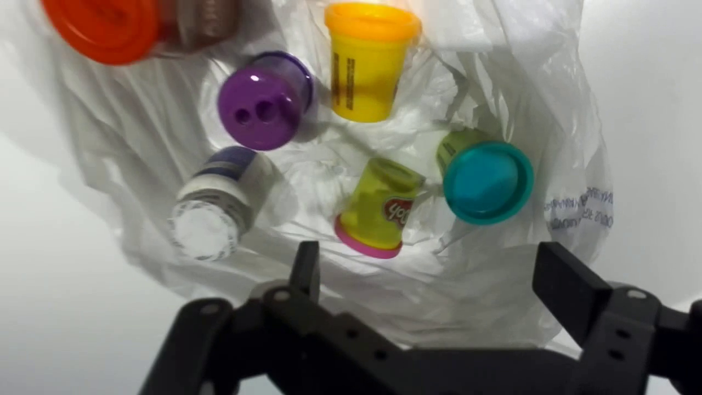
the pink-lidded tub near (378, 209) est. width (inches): 1.6
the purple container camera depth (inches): 8.5
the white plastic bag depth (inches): 11.7
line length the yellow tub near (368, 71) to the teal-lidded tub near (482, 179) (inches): 3.4
